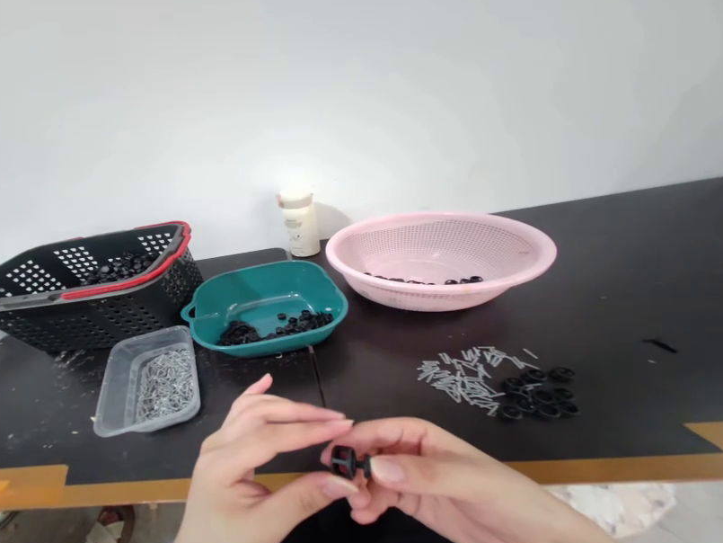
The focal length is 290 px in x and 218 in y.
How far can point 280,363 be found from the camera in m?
0.382

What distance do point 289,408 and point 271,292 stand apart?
336mm

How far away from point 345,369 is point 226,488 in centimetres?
37.2

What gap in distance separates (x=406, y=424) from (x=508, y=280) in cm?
26.6

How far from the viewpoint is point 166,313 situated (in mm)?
356

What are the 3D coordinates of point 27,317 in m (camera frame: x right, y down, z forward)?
(-0.467, 0.082, 0.278)

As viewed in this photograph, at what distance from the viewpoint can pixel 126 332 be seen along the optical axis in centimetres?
35.2

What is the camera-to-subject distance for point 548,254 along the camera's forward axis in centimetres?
45.7

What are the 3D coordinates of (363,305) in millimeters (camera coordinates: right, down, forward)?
(2, 77, 506)

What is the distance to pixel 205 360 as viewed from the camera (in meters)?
0.363

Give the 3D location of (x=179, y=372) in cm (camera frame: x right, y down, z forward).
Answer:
(-24.3, 18.6, 33.0)

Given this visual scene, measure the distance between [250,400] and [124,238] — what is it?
1.676 feet

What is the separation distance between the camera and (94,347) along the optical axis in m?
0.363

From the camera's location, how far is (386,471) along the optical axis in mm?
138

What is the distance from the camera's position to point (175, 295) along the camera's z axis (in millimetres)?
372

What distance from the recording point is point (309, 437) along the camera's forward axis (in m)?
0.139
